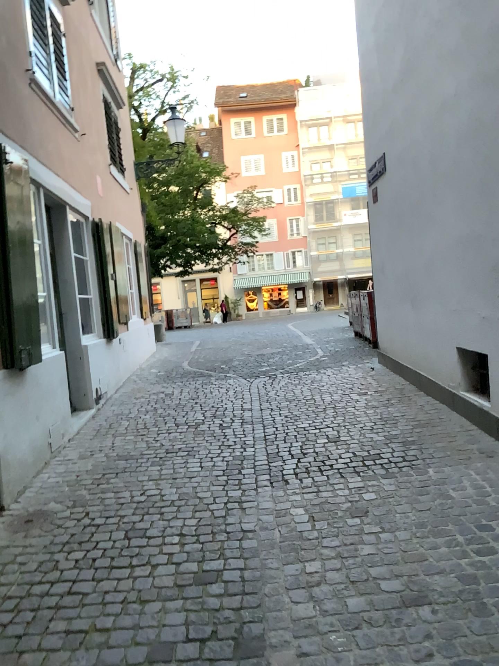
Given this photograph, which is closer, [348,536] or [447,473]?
[348,536]

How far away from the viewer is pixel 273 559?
263cm

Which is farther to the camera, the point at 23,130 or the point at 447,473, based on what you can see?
the point at 23,130

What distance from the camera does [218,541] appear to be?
286cm

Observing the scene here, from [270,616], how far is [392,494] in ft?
4.15

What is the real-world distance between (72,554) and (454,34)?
4.22m

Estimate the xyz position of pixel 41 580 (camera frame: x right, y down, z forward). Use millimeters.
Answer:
(-967, 1188, 2600)

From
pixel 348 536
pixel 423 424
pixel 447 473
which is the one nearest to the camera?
pixel 348 536

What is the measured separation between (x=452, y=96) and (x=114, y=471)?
3722 mm

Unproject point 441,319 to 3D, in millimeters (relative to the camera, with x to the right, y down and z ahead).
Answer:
(1658, -49, 4766)

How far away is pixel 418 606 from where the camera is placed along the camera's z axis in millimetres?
2156

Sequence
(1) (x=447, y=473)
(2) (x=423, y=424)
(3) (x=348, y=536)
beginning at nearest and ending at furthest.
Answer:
(3) (x=348, y=536) → (1) (x=447, y=473) → (2) (x=423, y=424)

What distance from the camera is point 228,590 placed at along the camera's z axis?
2.42 meters

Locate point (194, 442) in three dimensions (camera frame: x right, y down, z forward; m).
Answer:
(-0.44, 0.97, 4.62)

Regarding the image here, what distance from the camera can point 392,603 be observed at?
219 centimetres

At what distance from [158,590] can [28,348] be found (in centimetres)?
213

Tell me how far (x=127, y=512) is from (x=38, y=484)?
91 centimetres

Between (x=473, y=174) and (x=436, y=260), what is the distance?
0.85 metres

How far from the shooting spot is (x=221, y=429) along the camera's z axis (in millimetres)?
4977

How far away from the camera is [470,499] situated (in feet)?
9.94

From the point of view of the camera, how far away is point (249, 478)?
3688 millimetres

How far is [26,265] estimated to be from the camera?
393cm
